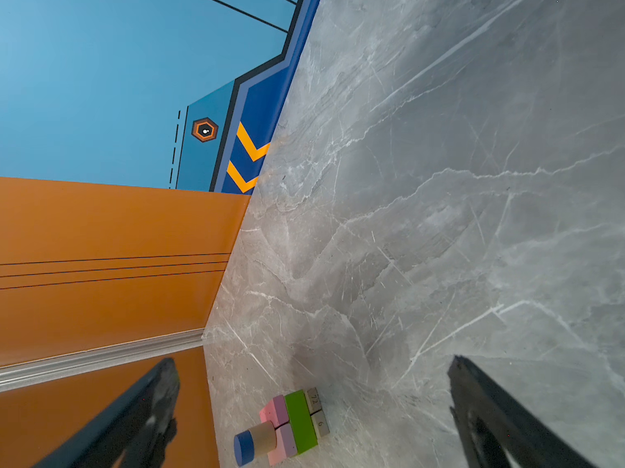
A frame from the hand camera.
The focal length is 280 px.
- L/R of the tan cylinder w.r.t. gripper: left
- Camera frame vertical offset sign from the tool axis for the tan cylinder: down
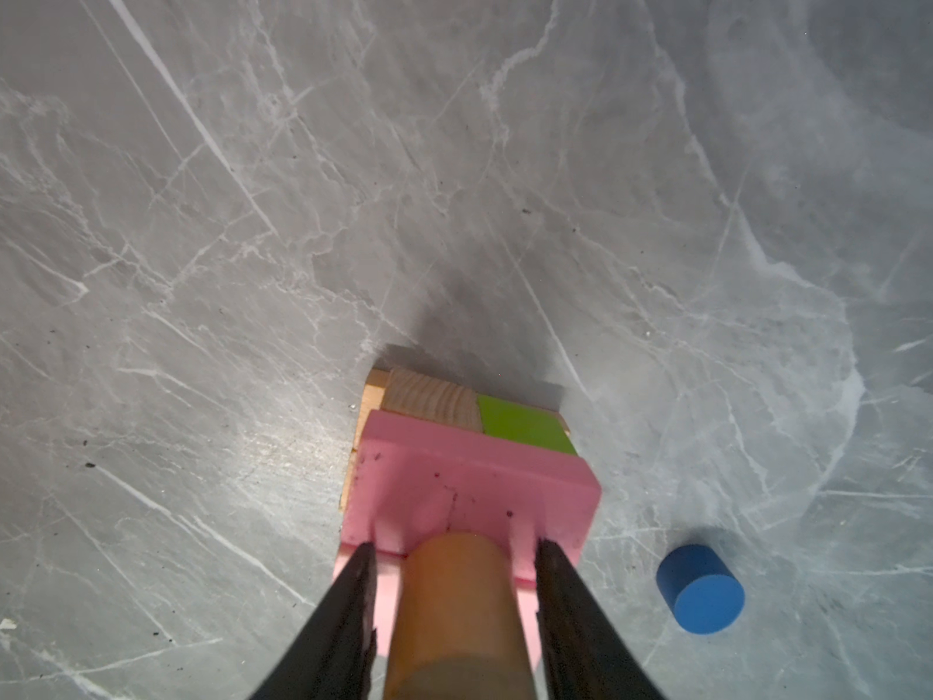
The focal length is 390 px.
- L/R of the blue short cylinder at pixel (702, 591) w.r.t. gripper: right
- Camera frame vertical offset sign from the tool axis for the blue short cylinder at pixel (702, 591): down
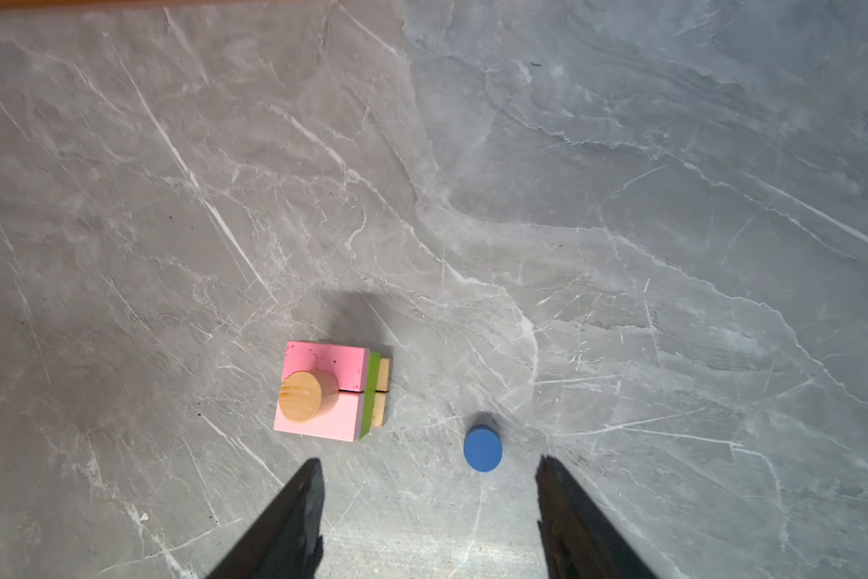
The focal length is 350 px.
- L/R of the blue short cylinder w.r.t. gripper: right
